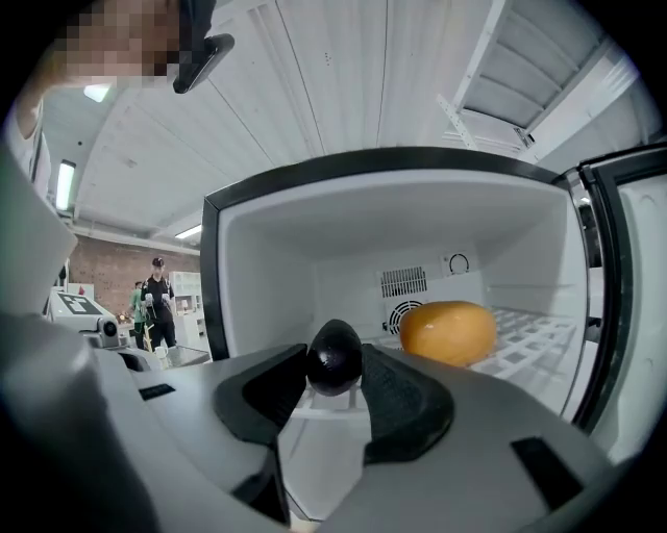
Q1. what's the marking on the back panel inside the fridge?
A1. There's a vent grille made of thin parallel slots, with a round slotted vent below it.

Q2. Give me the range from the camera to the open fridge at <260, 271>.
A2. 13.1cm.

Q3. which of the orange fruit at <447, 331> and the surface at <256, 361> does the camera see from farther away
A3. The orange fruit at <447, 331>.

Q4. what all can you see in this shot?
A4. An open fridge with a white rack, an orange-yellow rounded item, a dark egg-shaped item at the gripper, and people in the room.

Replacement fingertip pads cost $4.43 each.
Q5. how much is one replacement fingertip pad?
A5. One pad costs $4.43.

Q6. Answer this for the image: the surface at <420, 136> closer to the camera than the surface at <368, 210>?
A6. No.

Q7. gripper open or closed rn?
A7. It's mostly closed, with the fingertips pinched around a dark oval object.

Q8. ok so the egg-shaped fruit at <336, 355> and the surface at <445, 245>, which one is further away from the camera in this shot
A8. The surface at <445, 245>.

